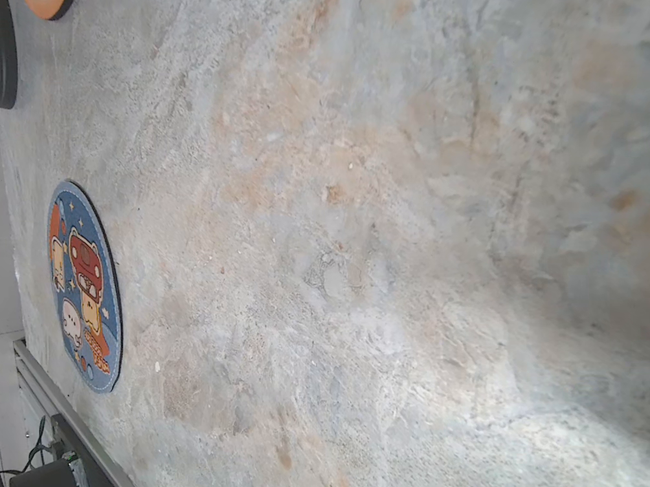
1. Let me check the distance from point (296, 90) to the blue cartoon coaster at (86, 286). Measure in cm. Format: JSON
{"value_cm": 30.8}
2. Please tell me the depth of the blue cartoon coaster at (86, 286) as seen from the camera. Measure in cm. Format: JSON
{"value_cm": 39.2}
3. Which is farther from the spot the photo was taken from, point (452, 343) or point (612, 375)? Format: JSON
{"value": "point (452, 343)"}
